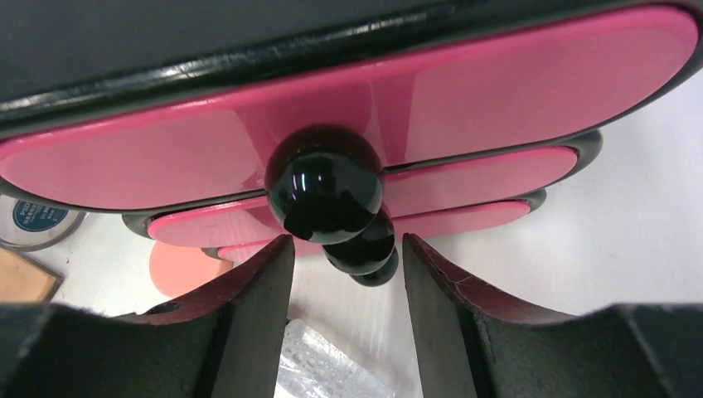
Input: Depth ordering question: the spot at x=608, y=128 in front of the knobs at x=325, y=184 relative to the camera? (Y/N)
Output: N
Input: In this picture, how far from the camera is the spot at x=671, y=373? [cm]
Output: About 3.0 cm
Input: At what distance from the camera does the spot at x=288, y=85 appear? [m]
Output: About 0.073 m
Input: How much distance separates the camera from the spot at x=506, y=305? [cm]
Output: About 7.5 cm
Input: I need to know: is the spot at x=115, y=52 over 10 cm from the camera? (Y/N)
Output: N
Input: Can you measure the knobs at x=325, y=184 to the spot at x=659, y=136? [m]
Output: About 0.260 m
